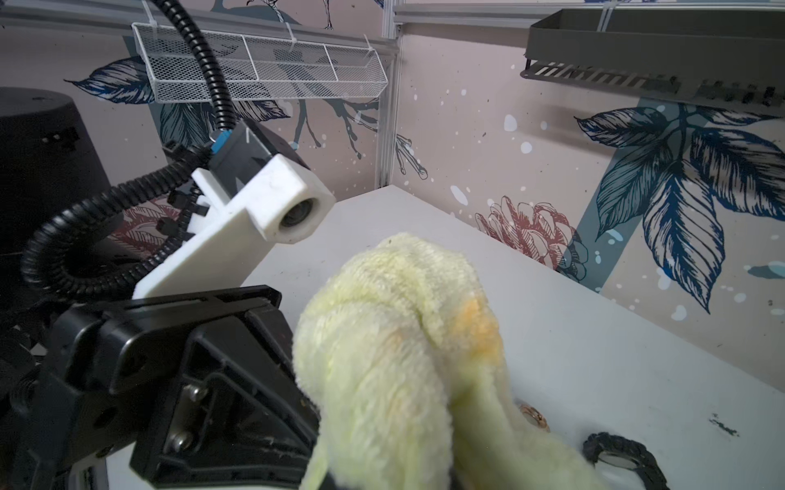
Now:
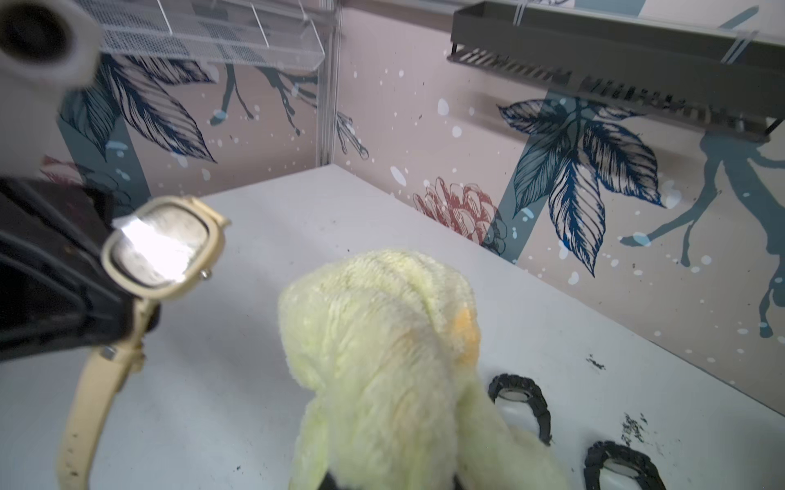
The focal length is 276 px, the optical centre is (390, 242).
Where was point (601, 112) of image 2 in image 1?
[716, 117]
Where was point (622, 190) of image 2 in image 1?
[750, 209]
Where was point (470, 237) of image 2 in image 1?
[542, 260]
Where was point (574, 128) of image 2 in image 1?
[677, 138]
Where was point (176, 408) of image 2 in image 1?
hidden
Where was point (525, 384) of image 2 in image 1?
[634, 449]
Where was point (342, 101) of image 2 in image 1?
[402, 123]
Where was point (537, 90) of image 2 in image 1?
[626, 98]
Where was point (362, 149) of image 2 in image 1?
[421, 169]
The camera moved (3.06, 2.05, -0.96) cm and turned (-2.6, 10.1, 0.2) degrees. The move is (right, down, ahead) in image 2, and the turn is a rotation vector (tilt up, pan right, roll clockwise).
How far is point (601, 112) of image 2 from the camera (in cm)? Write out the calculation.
Match in image 1: (716, 117)
Lens distortion: small, but non-square pixels can throw off triangulation
Depth by eye ≈ 48.0 cm
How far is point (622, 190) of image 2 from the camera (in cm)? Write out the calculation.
Match in image 1: (750, 209)
Lens distortion: small
With the camera's turn undone = (750, 209) rotated by (2.6, -10.1, -0.2) degrees = (644, 202)
Shift in x = 644 - 622 = 22 px
Pixels from centre = 644 - 390 = 254 px
Depth = (focal length × move right - pixels from centre × move ahead) / shift = (276 × 3.06 - 254 × (-0.96)) / 22 = (844.56 - (-243.84)) / 22 = 1088.4 / 22 = 49.5 cm
